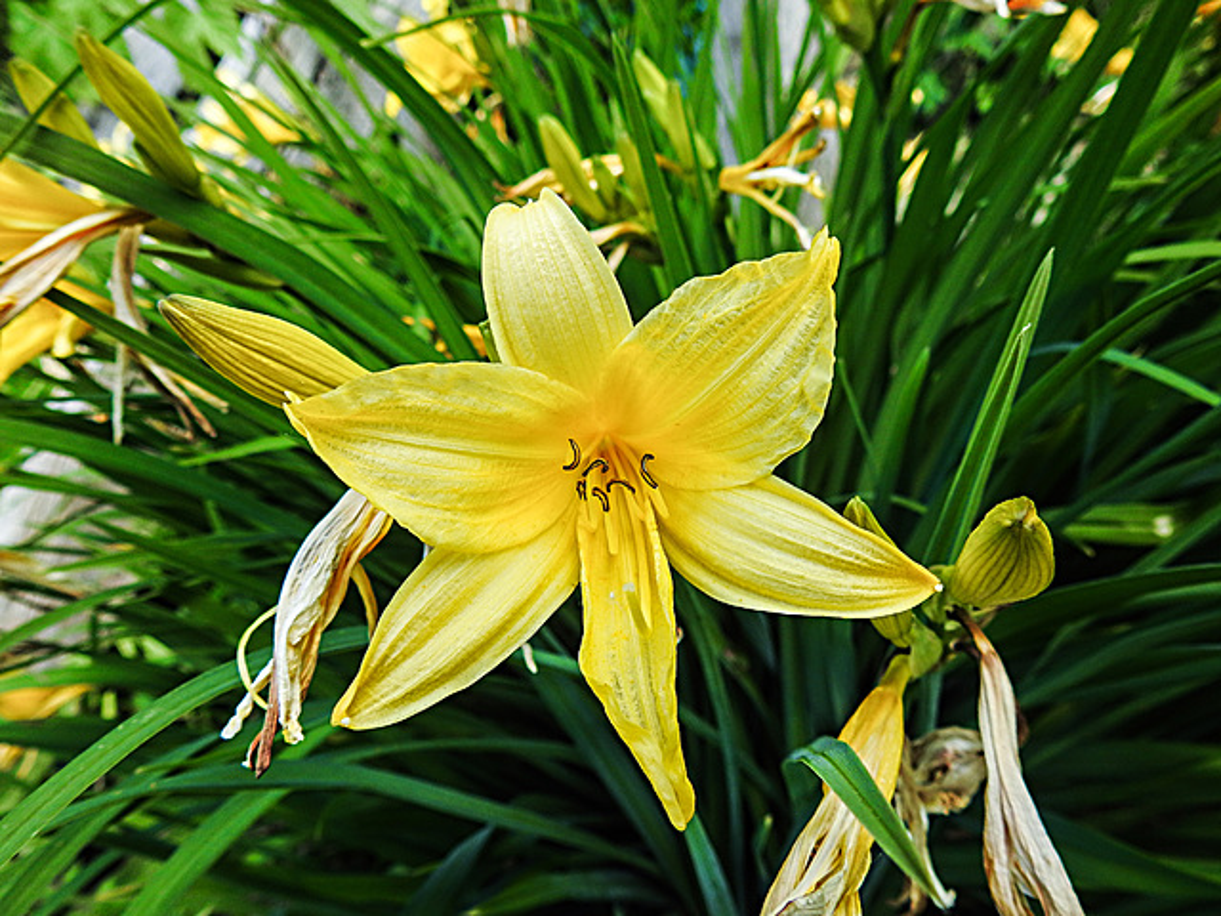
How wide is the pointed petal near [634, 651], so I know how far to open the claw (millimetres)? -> Roughly 16 mm.
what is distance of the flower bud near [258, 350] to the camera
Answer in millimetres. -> Roughly 167 mm.
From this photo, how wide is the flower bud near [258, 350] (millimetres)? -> Roughly 13 mm.
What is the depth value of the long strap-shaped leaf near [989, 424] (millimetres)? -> Roughly 177 mm.
